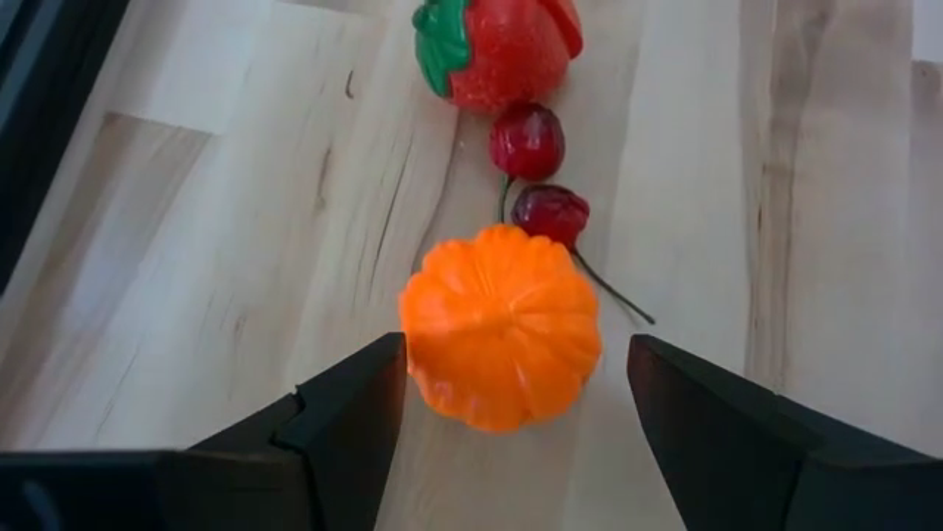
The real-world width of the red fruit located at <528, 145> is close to 22 millimetres.
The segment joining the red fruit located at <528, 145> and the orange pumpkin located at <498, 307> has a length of 55 millimetres.
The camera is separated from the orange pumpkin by 107 millimetres.
